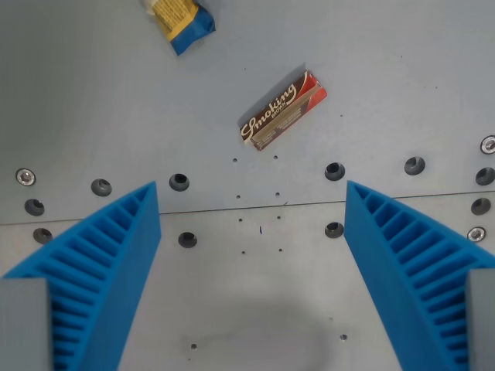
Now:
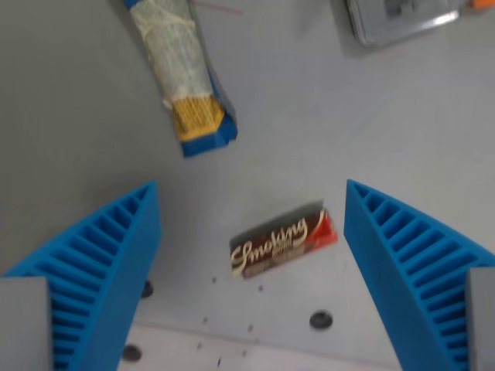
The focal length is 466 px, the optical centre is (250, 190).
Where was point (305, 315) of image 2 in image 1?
[320, 172]
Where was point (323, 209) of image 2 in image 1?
[306, 70]
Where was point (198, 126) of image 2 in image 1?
[178, 21]
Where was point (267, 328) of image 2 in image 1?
[291, 191]
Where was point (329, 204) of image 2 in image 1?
[311, 65]
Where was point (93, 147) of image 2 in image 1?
[105, 70]
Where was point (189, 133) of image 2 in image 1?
[174, 30]
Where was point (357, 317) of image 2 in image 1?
[364, 160]
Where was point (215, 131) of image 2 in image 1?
[192, 21]
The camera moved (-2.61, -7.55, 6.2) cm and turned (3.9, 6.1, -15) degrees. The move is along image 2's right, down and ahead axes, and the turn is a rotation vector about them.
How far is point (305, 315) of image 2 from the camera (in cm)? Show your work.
In image 1: (320, 172)
Lens distortion: small
With the camera's turn undone = (320, 172) rotated by (-3.9, -6.1, 15) degrees = (269, 216)
Shift in y = 216 - 315 = -99 px
Pixels from centre = 216 - 190 = 26 px
Depth = (focal length · move down - pixels from centre · move ahead) / shift = (466 · (-7.55) - 26 · 6.2) / (-99) = (-3518.3 - 161.2) / (-99) = -3679.5 / (-99) = 37.2 cm
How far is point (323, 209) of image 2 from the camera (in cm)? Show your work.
In image 1: (306, 70)
Lens distortion: small
With the camera's turn undone = (306, 70) rotated by (-3.9, -6.1, 15) degrees = (281, 116)
Shift in y = 116 - 209 = -93 px
Pixels from centre = 116 - 190 = -74 px
Depth = (focal length · move down - pixels from centre · move ahead) / shift = (466 · (-7.55) - (-74) · 6.2) / (-93) = (-3518.3 - (-458.8)) / (-93) = -3059.5 / (-93) = 32.9 cm
